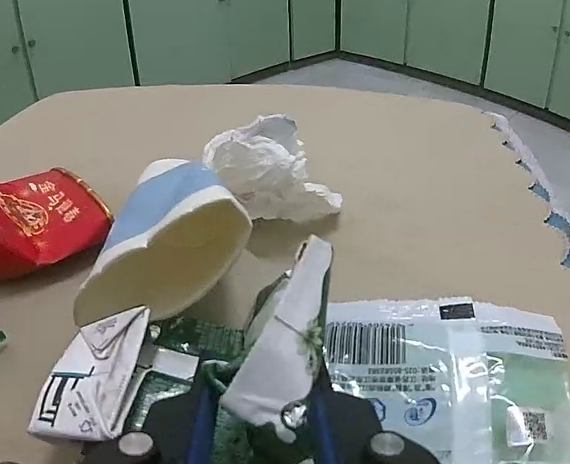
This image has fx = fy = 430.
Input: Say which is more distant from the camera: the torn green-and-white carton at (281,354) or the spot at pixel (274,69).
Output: The spot at pixel (274,69).
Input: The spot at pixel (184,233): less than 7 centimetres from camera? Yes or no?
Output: No.
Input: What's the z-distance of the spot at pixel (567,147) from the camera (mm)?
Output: Roughly 1555 millimetres.
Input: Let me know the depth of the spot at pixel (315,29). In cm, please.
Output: Roughly 223.7 centimetres.
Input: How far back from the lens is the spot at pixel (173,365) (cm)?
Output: Roughly 13.7 centimetres.
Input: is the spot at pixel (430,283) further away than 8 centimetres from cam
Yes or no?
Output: Yes.
